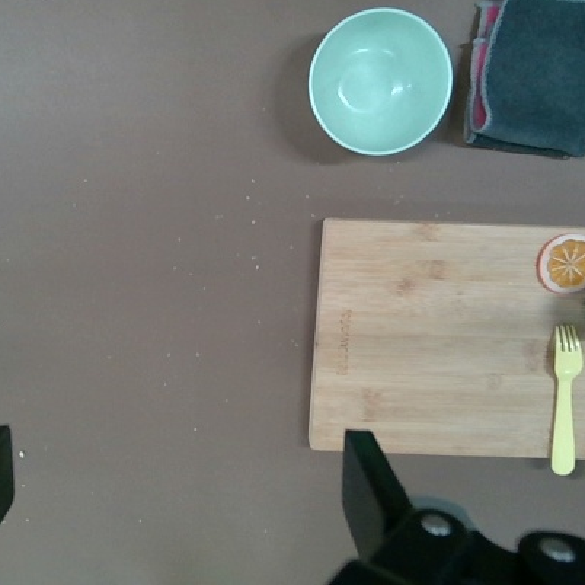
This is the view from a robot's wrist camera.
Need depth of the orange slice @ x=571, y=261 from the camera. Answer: I'd say 0.531 m.
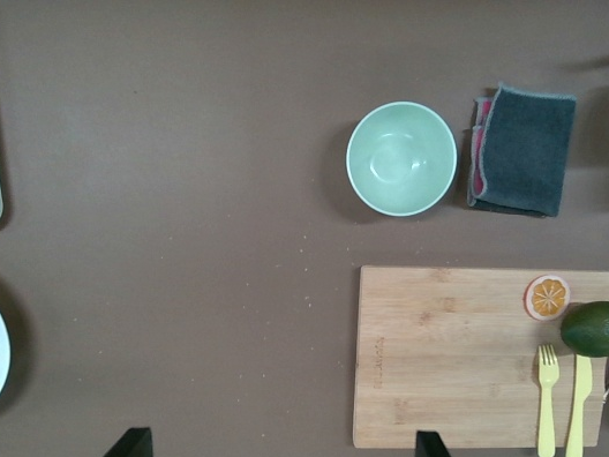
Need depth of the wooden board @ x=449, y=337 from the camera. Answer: I'd say 0.559 m.
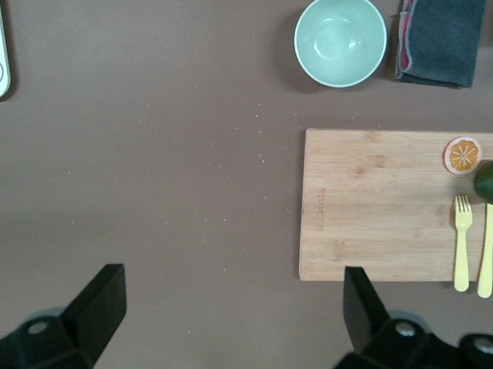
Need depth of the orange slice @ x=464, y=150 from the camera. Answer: I'd say 0.547 m.
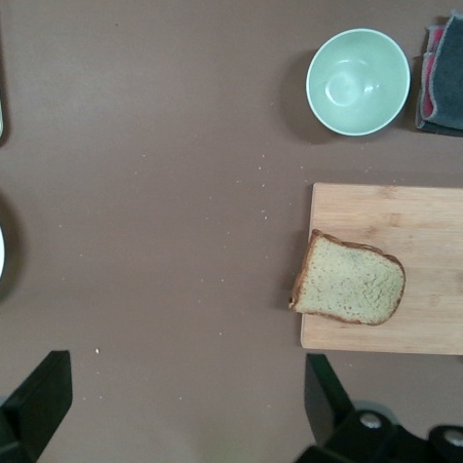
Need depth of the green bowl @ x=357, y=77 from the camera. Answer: I'd say 0.499 m.
